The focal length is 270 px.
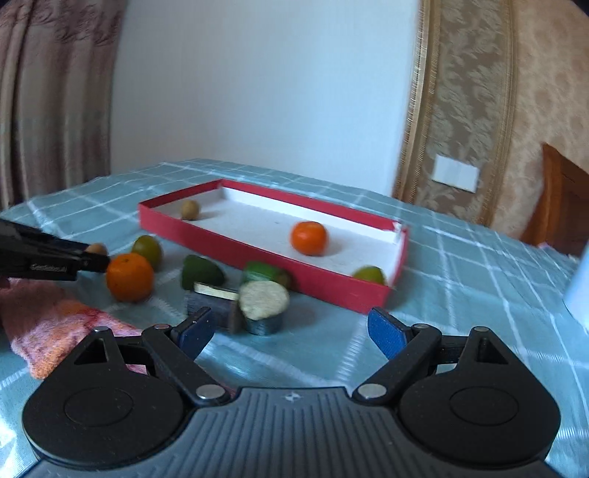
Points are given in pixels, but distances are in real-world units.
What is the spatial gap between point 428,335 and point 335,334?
0.136m

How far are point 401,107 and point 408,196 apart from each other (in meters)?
0.318

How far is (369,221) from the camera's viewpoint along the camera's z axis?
393 millimetres

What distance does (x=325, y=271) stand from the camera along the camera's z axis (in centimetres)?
23.1

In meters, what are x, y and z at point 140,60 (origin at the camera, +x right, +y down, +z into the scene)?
(-0.657, -0.799, 0.857)

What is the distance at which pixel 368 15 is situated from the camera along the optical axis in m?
0.698

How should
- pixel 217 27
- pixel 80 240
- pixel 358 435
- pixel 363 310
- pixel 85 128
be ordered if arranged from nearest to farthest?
pixel 358 435, pixel 363 310, pixel 80 240, pixel 217 27, pixel 85 128

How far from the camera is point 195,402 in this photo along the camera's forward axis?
2.07 inches

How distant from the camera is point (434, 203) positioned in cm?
85.6

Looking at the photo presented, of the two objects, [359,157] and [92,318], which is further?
[359,157]

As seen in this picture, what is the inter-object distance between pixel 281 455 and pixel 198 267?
0.207 m

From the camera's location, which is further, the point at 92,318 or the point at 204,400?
the point at 92,318

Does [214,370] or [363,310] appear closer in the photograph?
[214,370]

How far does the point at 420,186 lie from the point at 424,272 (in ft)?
2.043

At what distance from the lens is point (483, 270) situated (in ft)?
1.169

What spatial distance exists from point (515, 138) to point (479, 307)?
37.02 inches

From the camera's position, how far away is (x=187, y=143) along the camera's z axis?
3.256 feet

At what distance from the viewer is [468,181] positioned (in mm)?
805

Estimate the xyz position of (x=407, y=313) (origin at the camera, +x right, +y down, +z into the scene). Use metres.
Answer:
(0.112, 0.066, 0.245)

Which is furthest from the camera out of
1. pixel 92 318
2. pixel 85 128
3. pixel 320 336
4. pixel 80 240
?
pixel 85 128

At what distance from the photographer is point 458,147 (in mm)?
769

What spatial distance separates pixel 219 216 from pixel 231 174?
0.937ft

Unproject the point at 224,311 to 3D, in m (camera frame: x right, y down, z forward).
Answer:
(-0.046, 0.046, 0.182)
